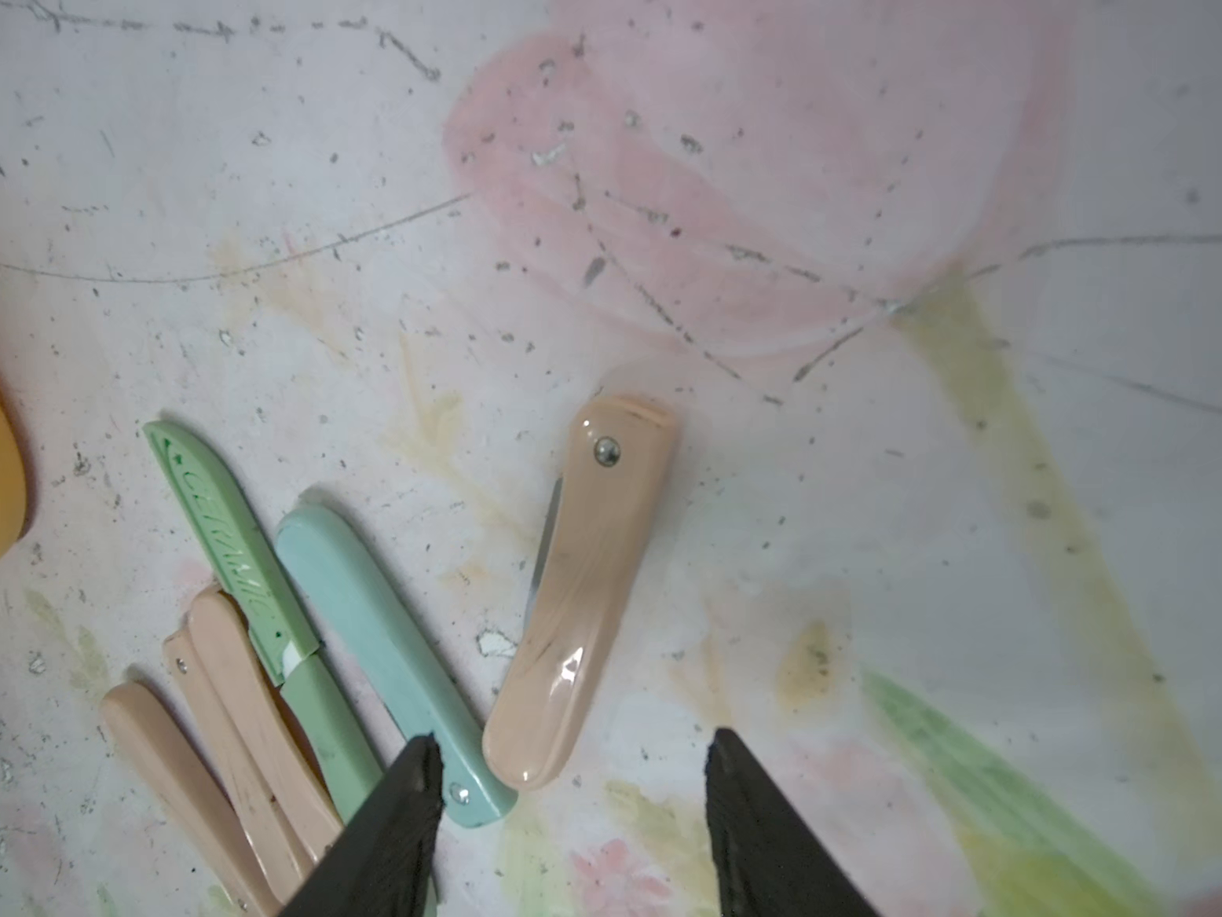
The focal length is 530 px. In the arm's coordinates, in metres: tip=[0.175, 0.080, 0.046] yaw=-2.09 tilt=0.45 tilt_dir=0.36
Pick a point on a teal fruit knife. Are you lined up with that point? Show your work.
Teal fruit knife: at (325, 558)
Spot straight below the gripper: (623, 657)
Offset right in the picture ≈ -0.081 m
Offset up in the picture ≈ 0.017 m
Picture right, in the arm's axes = (cos(yaw), sin(yaw)) = (cos(-2.09), sin(-2.09)) = (-0.496, -0.868)
Picture up, in the arm's axes = (-sin(yaw), cos(yaw)) = (0.868, -0.496)
Move = offset right × picture right + offset up × picture up = -0.081 × (-0.496, -0.868) + 0.017 × (0.868, -0.496) = (0.055, 0.062) m
New position = tip + move = (0.175, 0.080) + (0.055, 0.062) = (0.230, 0.142) m
Length of the move = √(0.055² + 0.062²) = 0.083 m
Lined up (within 0.02 m)? 0.083 ≥ 0.02, so no
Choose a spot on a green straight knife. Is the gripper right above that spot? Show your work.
Green straight knife: at (210, 496)
Spot straight below the gripper: (623, 657)
Offset right in the picture ≈ -0.128 m
Offset up in the picture ≈ 0.028 m
Picture right, in the arm's axes = (cos(yaw), sin(yaw)) = (cos(-2.09), sin(-2.09)) = (-0.496, -0.868)
Picture up, in the arm's axes = (-sin(yaw), cos(yaw)) = (0.868, -0.496)
Move = offset right × picture right + offset up × picture up = -0.128 × (-0.496, -0.868) + 0.028 × (0.868, -0.496) = (0.088, 0.097) m
New position = tip + move = (0.175, 0.080) + (0.088, 0.097) = (0.263, 0.177) m
Length of the move = √(0.088² + 0.097²) = 0.131 m
Lined up (within 0.02 m)? 0.131 ≥ 0.02, so no
